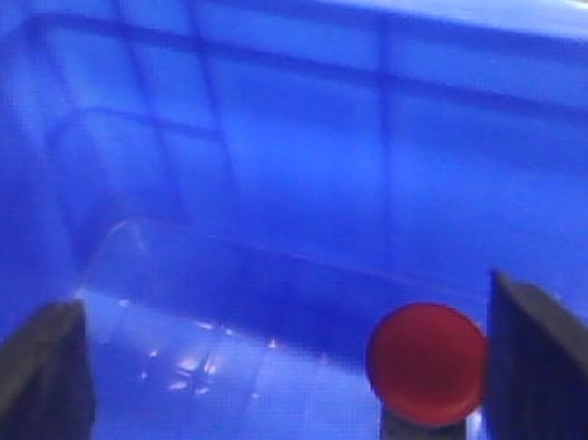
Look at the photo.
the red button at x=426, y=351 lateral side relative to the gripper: right
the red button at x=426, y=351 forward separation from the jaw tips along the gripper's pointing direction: 13.4 centimetres
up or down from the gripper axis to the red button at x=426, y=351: down
